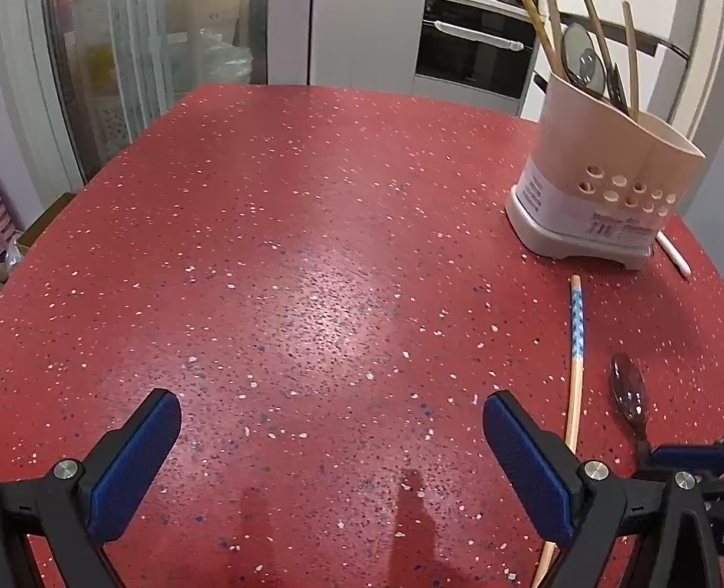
The distance from the camera to pixel (113, 448) comes out to 6.8 cm.
From the look of it, pixel (398, 3) is 140.2 cm from the camera.
Pixel (113, 448) lies at a distance from pixel (398, 3) of about 202.3 cm.
From the viewpoint of this photo, pixel (625, 258) is 26.5 cm away.
From the lens, pixel (58, 244) is about 22.3 cm away.
In camera coordinates, pixel (324, 23) has a depth of 154.6 cm.
The range from the camera to pixel (131, 279) is 20.7 cm.
